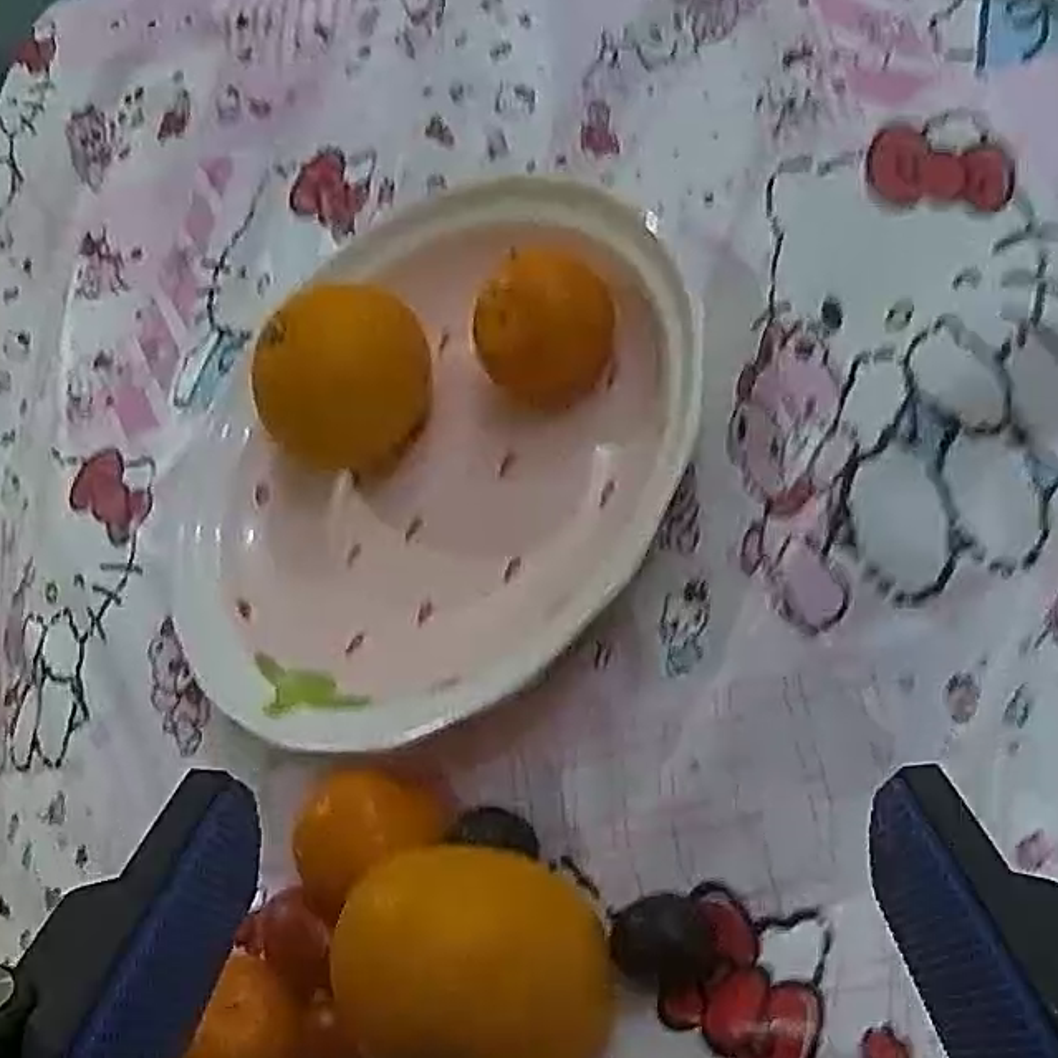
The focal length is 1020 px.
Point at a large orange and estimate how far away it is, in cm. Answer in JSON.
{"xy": [471, 976], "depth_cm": 19.8}
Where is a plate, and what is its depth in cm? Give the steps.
Position in the image: (341, 616)
Edges: (242, 724), (637, 214)
Span in pixels = √((637 - 242)² + (724 - 214)²) = 645 px
Physical span ≈ 19.3 cm
Distance = focal length × physical span / span in pixels = 1020 × 19.3 / 645 = 30.5 cm
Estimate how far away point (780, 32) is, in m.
0.32
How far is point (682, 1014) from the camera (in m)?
0.21
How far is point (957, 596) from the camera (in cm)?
21.5
